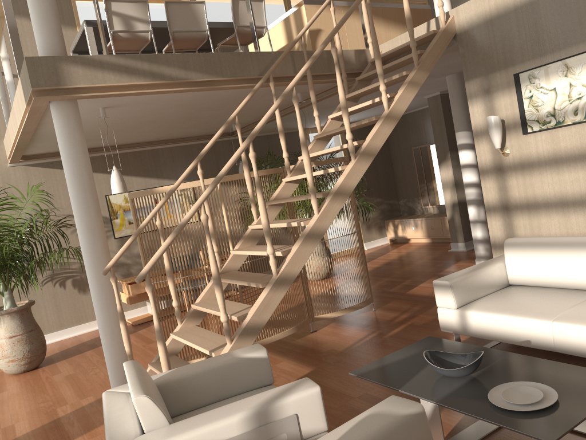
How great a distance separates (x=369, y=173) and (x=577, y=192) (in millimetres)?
6033

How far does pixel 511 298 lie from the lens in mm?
3532

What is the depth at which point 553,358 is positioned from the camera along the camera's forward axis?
337 cm

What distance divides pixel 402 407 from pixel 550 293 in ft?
6.93

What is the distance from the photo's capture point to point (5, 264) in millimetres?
5513

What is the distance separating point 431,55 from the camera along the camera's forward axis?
168 inches

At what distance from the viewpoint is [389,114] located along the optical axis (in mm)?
3982

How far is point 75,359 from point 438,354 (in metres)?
4.38

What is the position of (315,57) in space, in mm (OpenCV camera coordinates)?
(162, -1165, 3645)

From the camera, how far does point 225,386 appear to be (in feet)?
9.02

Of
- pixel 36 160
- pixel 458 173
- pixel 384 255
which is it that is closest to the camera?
pixel 36 160

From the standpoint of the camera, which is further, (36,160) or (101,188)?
(101,188)

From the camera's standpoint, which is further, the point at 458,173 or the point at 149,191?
the point at 458,173

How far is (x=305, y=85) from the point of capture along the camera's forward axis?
5.46 meters

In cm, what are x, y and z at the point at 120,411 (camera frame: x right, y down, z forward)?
(-79, 88, 234)

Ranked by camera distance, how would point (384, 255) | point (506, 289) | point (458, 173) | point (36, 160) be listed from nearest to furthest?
point (506, 289)
point (36, 160)
point (458, 173)
point (384, 255)

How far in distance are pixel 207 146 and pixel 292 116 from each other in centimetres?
309

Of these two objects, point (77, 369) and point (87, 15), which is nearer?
point (77, 369)

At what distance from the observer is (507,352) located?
9.41 feet

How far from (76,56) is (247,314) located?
231 centimetres

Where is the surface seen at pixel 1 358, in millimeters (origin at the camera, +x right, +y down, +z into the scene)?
(-3074, 1457, 5350)

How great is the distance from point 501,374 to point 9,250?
194 inches

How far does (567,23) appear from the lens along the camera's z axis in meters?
3.66
